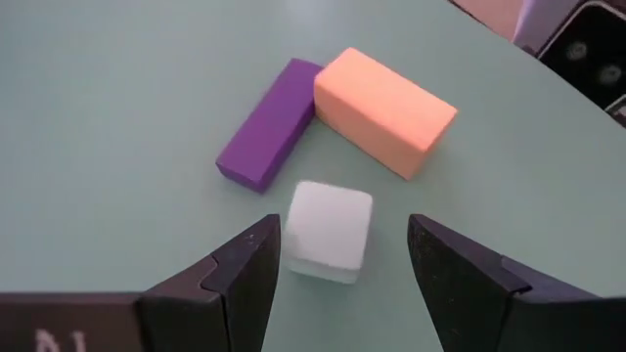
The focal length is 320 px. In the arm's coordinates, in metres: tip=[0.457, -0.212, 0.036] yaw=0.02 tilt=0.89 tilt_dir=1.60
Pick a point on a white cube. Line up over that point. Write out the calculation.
White cube: pixel (328, 232)
Where the gripper would land: (344, 235)
Offset right in the image ~ -0.005 m
Offset up in the image ~ 0.001 m
Image right, in the arm's axes = (cos(yaw), sin(yaw)) = (cos(0.02), sin(0.02)) = (1.000, 0.020)
Image up, in the arm's axes = (-sin(yaw), cos(yaw)) = (-0.020, 1.000)
Move = offset right * image right + offset up * image up = -0.005 * (1.000, 0.020) + 0.001 * (-0.020, 1.000) = (-0.005, 0.001) m
Target = tip + move = (0.457, -0.212) + (-0.005, 0.001) = (0.452, -0.211) m
Distance to move = sqrt((-0.005)**2 + 0.001**2) = 0.005 m
Lined up already (within 0.02 m)? 0.005 < 0.02, so yes
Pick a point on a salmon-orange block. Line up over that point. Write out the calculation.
Salmon-orange block: pixel (385, 110)
Where the gripper would land: (344, 235)
Offset right in the image ~ 0.021 m
Offset up in the image ~ 0.055 m
Image right, in the arm's axes = (cos(yaw), sin(yaw)) = (cos(0.02), sin(0.02)) = (1.000, 0.020)
Image up, in the arm's axes = (-sin(yaw), cos(yaw)) = (-0.020, 1.000)
Move = offset right * image right + offset up * image up = 0.021 * (1.000, 0.020) + 0.055 * (-0.020, 1.000) = (0.020, 0.055) m
Target = tip + move = (0.457, -0.212) + (0.020, 0.055) = (0.477, -0.157) m
Distance to move = sqrt(0.020**2 + 0.055**2) = 0.059 m
Lined up already (within 0.02 m)? 0.059 >= 0.02, so no
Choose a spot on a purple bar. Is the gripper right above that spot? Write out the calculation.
Purple bar: pixel (269, 137)
Where the gripper would land: (344, 235)
Offset right in the image ~ -0.032 m
Offset up in the image ~ 0.054 m
Image right, in the arm's axes = (cos(yaw), sin(yaw)) = (cos(0.02), sin(0.02)) = (1.000, 0.020)
Image up, in the arm's axes = (-sin(yaw), cos(yaw)) = (-0.020, 1.000)
Move = offset right * image right + offset up * image up = -0.032 * (1.000, 0.020) + 0.054 * (-0.020, 1.000) = (-0.033, 0.053) m
Target = tip + move = (0.457, -0.212) + (-0.033, 0.053) = (0.424, -0.159) m
Distance to move = sqrt((-0.033)**2 + 0.053**2) = 0.062 m
Lined up (within 0.02 m)? 0.062 >= 0.02, so no
